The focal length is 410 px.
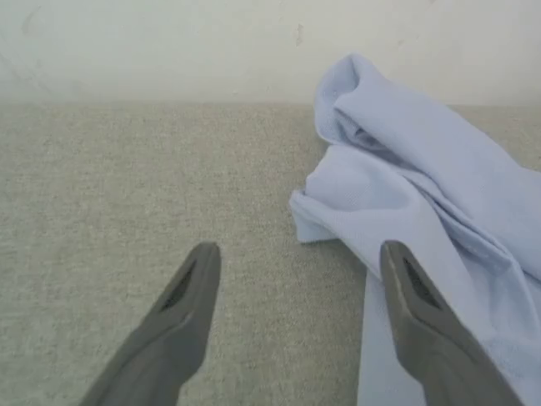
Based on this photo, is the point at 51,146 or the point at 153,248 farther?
the point at 51,146

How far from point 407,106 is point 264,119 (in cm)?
10.9

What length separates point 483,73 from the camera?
44.5 cm

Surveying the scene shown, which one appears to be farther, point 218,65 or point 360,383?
point 218,65

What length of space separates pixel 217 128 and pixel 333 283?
0.140m

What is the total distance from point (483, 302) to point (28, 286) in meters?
0.194

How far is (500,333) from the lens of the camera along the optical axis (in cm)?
16.0

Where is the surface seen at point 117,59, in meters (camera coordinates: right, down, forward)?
(-0.142, -0.133, 0.394)

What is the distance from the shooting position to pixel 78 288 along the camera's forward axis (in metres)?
0.184

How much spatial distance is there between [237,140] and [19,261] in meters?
0.136

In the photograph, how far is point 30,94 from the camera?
1.352ft

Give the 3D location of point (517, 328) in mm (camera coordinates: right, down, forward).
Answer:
(103, 53, 162)

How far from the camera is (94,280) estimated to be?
0.613 ft

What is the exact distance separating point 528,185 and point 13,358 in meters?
0.251

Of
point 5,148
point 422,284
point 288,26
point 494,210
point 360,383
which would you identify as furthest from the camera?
point 288,26

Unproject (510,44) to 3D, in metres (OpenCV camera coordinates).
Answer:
(0.261, -0.174, 0.419)

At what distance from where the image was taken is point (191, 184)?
23.6 cm

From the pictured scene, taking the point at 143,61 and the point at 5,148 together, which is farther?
the point at 143,61

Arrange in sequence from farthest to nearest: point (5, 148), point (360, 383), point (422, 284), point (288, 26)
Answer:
point (288, 26) → point (5, 148) → point (360, 383) → point (422, 284)

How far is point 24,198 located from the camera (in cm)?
21.9

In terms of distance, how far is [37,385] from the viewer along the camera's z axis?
0.509 ft

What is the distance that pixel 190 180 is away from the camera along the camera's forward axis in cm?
23.8

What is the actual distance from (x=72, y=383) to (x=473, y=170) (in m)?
0.204
